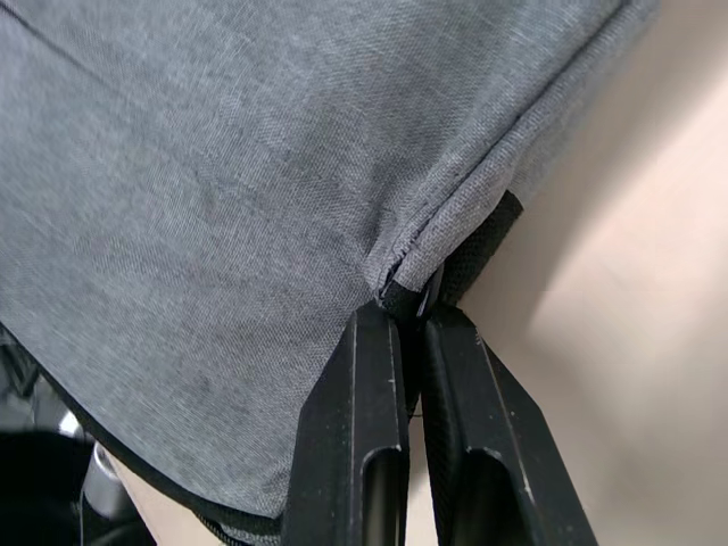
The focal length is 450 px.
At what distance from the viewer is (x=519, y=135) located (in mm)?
76

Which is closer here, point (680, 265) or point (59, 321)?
point (680, 265)

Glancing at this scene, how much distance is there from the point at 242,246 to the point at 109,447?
0.070 m

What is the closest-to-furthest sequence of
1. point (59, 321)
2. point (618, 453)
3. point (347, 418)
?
1. point (347, 418)
2. point (618, 453)
3. point (59, 321)

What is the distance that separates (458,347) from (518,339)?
2.5 cm

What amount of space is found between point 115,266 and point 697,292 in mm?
132

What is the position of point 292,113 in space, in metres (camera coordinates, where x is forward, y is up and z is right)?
(0.092, 0.032, -0.015)

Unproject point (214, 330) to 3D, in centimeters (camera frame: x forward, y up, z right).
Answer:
(10.6, -1.4, -3.5)

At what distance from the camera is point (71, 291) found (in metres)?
0.125

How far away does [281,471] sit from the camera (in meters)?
0.101

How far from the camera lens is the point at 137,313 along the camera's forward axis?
0.379ft

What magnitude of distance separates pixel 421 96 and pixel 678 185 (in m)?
0.052

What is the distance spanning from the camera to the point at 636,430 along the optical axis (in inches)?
3.38

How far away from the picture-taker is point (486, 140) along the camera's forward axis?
76 mm

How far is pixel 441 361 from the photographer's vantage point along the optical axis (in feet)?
0.235

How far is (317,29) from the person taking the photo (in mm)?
89

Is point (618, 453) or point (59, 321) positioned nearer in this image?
point (618, 453)

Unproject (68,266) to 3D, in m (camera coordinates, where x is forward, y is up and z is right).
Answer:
(0.125, 0.001, -0.083)

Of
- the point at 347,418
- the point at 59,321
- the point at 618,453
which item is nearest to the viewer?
the point at 347,418

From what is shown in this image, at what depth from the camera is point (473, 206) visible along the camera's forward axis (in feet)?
0.254

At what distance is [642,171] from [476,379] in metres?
0.054

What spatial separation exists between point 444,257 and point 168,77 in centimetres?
7.7

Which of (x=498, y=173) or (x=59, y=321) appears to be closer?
(x=498, y=173)
